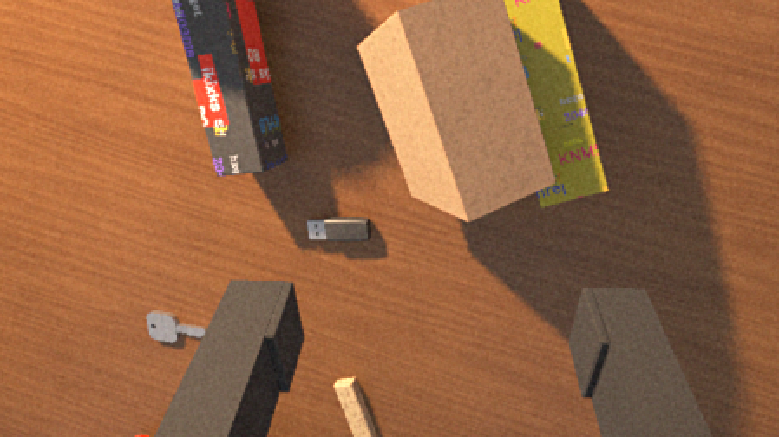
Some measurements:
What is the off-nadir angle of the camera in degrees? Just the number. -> 26
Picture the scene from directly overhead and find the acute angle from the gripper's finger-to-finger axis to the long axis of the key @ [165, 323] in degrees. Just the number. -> 2
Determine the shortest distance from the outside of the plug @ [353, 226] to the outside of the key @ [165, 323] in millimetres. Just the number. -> 115
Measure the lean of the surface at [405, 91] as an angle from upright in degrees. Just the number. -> 31
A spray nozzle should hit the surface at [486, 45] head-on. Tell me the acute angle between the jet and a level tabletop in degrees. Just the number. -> 59
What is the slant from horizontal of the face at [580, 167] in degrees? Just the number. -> 0
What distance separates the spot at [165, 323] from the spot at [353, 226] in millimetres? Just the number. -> 168
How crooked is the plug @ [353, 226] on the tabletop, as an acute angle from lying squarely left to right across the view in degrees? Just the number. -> 6
